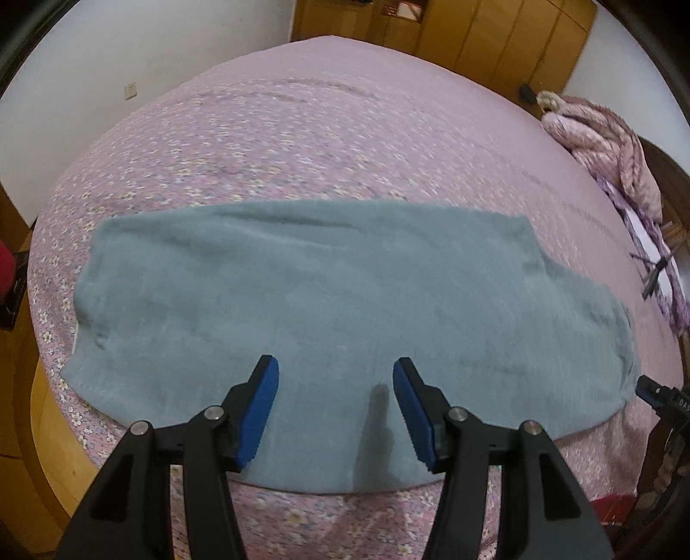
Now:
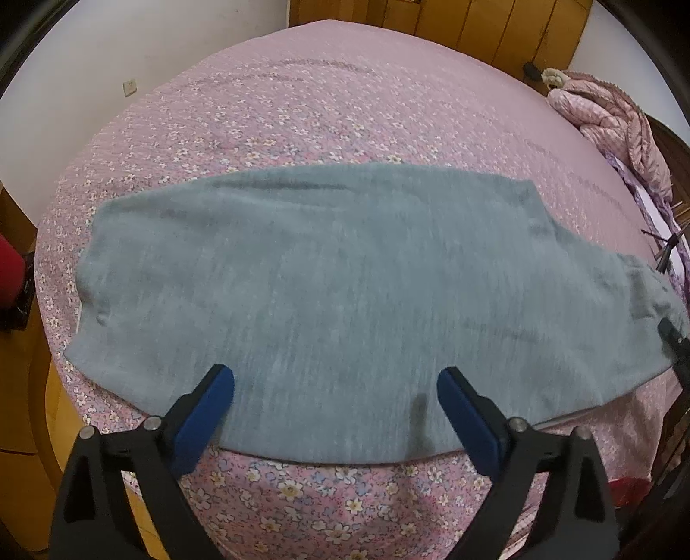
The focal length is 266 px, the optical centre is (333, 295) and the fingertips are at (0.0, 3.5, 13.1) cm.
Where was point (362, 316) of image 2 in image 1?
[364, 355]
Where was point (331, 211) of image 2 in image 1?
[337, 250]
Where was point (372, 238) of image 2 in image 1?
[375, 277]
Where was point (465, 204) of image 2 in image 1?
[463, 242]
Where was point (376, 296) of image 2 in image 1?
[377, 335]
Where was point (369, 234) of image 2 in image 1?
[372, 273]
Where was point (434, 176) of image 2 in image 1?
[435, 214]
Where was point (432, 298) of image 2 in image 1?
[430, 337]
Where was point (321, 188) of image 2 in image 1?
[326, 225]
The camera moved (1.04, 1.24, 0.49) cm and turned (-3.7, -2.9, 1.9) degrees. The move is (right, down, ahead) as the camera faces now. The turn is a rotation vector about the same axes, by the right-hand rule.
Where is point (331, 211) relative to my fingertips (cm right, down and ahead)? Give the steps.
Same point in image 1: (337, 250)
Lens distortion: small
Corrected for the turn = (337, 250) rotated by (3.7, 2.9, -1.9) degrees = (349, 232)
Disparity in y = 232 − 211 = 21 px
Pixels from centre = 232 − 295 = -63 px
Depth = (focal length × move down − pixels from centre × move ahead) ÷ disparity = (266 × 1.24 − (-63) × 0.49) ÷ 21 = (329.84 − (-30.87)) ÷ 21 = 360.71 ÷ 21 = 17.2 cm
Right of the camera ≈ -0.1 cm
Down from the camera ≈ -5.6 cm
From the fingertips = (right, down, depth) − fingertips = (-0.1, -5.6, 17.2) − (0.0, 3.5, 13.1) = (-0.1, -9.1, 4.1) cm
Would the fingertips close on that exact spot? no
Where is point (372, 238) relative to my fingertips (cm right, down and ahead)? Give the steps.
Same point in image 1: (375, 277)
Lens distortion: small
Corrected for the turn = (375, 277) rotated by (3.7, 2.9, -1.9) degrees = (388, 258)
Disparity in y = 258 − 238 = 20 px
Pixels from centre = 258 − 295 = -37 px
Depth = (focal length × move down − pixels from centre × move ahead) ÷ disparity = (266 × 1.24 − (-37) × 0.49) ÷ 20 = (329.84 − (-18.13)) ÷ 20 = 347.97 ÷ 20 = 17.4 cm
Right of the camera = (x − centre x) × depth ÷ focal length = (372 − 333) × 17.4 ÷ 266 = 2.6 cm
Down from the camera = (y − centre y) × depth ÷ focal length = (238 − 295) × 17.4 ÷ 266 = -3.7 cm
From the fingertips = (right, down, depth) − fingertips = (2.6, -3.7, 17.4) − (0.0, 3.5, 13.1) = (2.6, -7.2, 4.3) cm
Would the fingertips close on that exact spot? no
